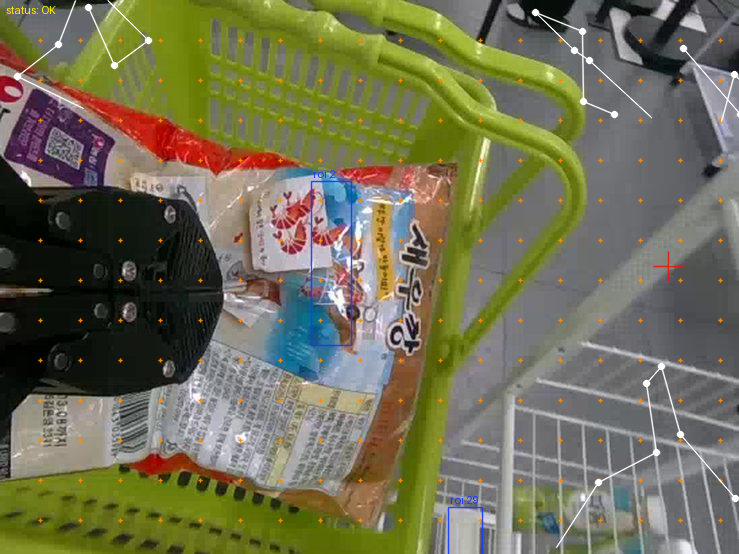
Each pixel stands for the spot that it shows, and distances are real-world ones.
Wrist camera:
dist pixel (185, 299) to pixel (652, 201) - 1.86 m
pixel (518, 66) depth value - 0.19 m
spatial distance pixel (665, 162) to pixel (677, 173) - 0.06 m
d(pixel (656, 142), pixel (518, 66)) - 1.99 m
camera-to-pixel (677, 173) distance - 1.81 m
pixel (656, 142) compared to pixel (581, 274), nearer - pixel (581, 274)
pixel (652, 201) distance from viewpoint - 1.71 m
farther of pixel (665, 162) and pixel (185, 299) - pixel (665, 162)
